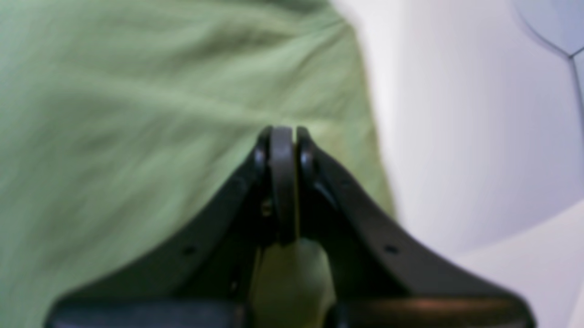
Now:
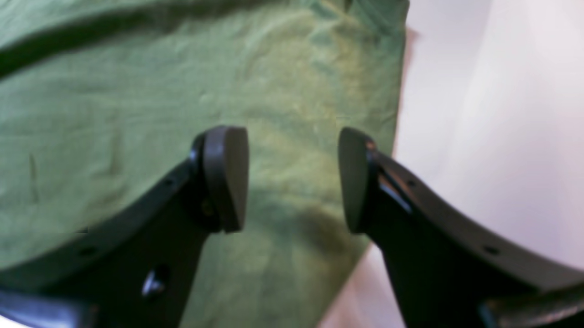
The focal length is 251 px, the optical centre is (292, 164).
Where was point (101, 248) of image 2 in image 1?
on the gripper
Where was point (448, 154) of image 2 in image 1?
out of view
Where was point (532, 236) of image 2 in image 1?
out of view
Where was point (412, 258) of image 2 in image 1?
on the gripper
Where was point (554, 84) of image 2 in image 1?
out of view
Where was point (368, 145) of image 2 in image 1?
moved
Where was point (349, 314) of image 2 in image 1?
out of view
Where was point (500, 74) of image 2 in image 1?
out of view
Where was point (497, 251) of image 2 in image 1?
on the gripper
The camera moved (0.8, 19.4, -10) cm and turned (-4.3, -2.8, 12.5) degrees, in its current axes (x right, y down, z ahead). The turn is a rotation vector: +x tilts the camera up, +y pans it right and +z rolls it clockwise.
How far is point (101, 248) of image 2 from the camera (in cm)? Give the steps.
In image 1: it moves with the camera, so can't triangulate
Depth by eye ~ 5.3 cm
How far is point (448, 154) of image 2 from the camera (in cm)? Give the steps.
In image 1: out of view, so can't triangulate
Depth by eye ~ 19.0 cm
